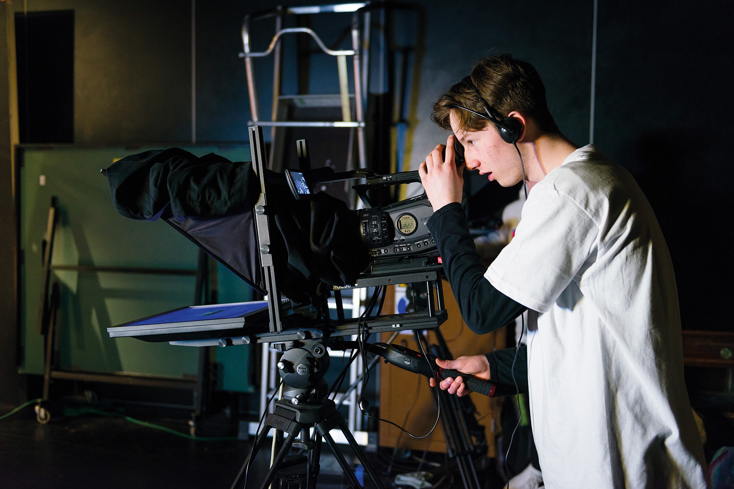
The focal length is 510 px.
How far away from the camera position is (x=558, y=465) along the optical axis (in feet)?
2.81

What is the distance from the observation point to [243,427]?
2.64 meters

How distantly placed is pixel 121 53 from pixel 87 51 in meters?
0.23

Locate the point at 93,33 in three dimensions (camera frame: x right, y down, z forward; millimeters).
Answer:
(-1633, -1260, 3039)

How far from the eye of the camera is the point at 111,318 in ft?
9.35

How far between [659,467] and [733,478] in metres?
1.53

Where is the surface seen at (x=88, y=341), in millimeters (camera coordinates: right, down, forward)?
(-1579, 552, 2887)

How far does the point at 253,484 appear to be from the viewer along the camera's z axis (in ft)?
6.98

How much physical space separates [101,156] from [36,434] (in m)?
1.50

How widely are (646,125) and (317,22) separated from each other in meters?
1.75

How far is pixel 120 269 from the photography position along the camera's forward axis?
2811 millimetres

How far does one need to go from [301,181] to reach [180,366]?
82.9 inches

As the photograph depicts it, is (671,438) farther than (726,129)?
No

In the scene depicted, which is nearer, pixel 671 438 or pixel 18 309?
pixel 671 438

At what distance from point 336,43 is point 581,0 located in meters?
1.25

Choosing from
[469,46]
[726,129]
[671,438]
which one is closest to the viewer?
[671,438]

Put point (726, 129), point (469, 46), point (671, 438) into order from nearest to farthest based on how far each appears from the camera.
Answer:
point (671, 438) < point (726, 129) < point (469, 46)

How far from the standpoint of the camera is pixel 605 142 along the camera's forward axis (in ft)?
7.90

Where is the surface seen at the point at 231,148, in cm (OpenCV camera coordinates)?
(-71, -50, 265)

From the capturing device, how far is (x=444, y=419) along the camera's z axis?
2.01 m

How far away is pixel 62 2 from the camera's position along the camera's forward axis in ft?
10.0

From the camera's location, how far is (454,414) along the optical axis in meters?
1.87
